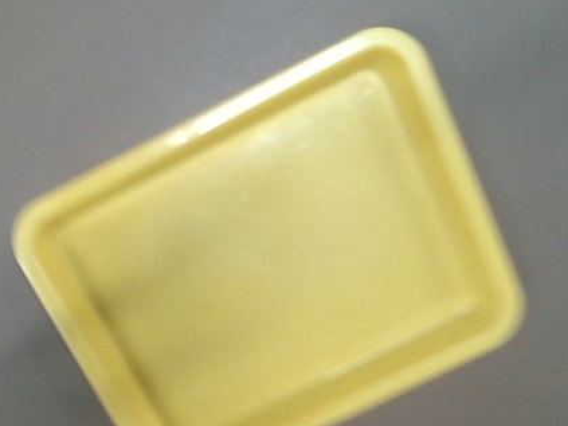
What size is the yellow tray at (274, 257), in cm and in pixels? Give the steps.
True span ~ 33.6 cm
Edges: (79, 364), (473, 167)
Span in pixels = sqrt((473 - 79)**2 + (364 - 167)**2) = 441 px
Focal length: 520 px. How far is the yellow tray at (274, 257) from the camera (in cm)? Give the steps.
Distance = focal length * true span / span in pixels = 520 * 33.6 / 441 = 39.6 cm
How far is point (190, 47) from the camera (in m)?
0.386
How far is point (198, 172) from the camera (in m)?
0.406
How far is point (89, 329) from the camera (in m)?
0.418
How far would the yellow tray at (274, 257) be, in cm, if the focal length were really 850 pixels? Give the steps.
Distance = focal length * true span / span in pixels = 850 * 33.6 / 441 = 64.8 cm
